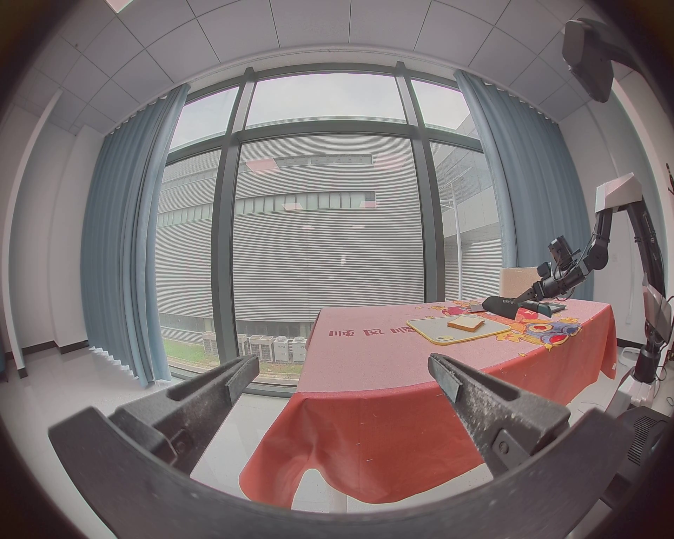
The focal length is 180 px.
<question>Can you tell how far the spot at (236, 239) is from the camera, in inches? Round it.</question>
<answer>about 48 in</answer>
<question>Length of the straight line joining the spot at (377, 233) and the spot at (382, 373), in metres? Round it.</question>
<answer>about 1.06 m</answer>
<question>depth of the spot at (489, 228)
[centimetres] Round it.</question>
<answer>about 115 cm</answer>
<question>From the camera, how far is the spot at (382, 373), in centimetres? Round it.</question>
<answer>about 26 cm</answer>
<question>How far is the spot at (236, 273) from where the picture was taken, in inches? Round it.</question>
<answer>about 48 in</answer>
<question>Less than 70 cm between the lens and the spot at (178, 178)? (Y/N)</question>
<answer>N</answer>
